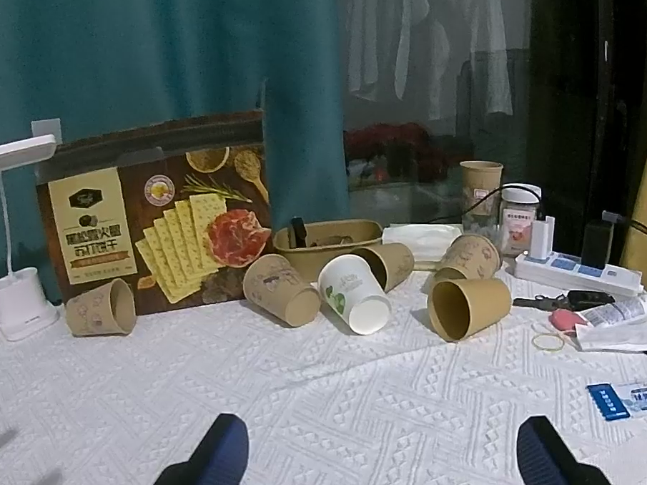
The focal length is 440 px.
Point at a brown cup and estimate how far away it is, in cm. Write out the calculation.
Pixel: (279, 289)
Opposite edges: (251, 265), (309, 322)
Size in the image = √((309 - 251)² + (322 - 265)²) = 81 px
Physical size ≈ 10.6 cm
Depth = focal length · physical size / size in the image = 440 · 10.6 / 81 = 57.6 cm
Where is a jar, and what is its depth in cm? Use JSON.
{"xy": [520, 217], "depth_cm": 68.2}
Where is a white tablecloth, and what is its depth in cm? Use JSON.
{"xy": [374, 410], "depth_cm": 40.0}
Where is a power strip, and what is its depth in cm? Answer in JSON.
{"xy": [578, 271], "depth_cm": 59.9}
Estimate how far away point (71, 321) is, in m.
0.492
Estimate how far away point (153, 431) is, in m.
0.366
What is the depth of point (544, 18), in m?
1.073
